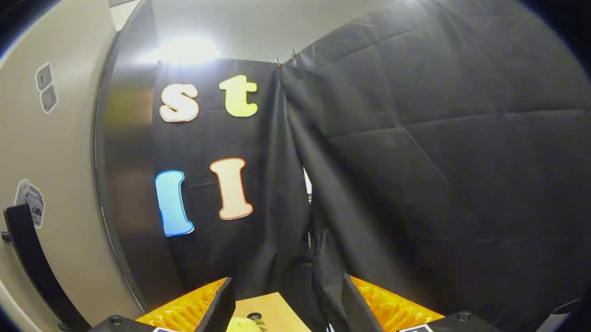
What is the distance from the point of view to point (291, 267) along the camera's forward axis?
912 millimetres

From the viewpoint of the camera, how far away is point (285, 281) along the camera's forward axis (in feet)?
3.005

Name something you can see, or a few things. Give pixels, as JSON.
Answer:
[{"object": "black curved door handle", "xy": [42, 269]}]

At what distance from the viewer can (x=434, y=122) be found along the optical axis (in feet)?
1.559

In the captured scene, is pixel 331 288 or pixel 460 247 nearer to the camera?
pixel 460 247

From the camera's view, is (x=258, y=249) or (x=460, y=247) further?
(x=258, y=249)

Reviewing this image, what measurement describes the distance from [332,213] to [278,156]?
0.440m

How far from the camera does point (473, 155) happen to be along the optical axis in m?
0.388

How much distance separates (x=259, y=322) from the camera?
527 millimetres

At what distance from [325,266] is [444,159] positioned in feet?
2.174

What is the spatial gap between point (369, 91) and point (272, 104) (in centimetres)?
62.2

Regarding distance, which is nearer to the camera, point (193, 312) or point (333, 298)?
point (193, 312)

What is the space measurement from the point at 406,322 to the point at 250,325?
57.0 centimetres

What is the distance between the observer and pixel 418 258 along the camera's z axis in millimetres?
482

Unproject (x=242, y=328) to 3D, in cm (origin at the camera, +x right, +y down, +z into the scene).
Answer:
(-13.5, 47.6, 40.9)

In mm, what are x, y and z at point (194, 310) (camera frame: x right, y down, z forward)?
(-53, 84, 82)

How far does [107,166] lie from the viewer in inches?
8.96

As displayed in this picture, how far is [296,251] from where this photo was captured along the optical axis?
91.7cm
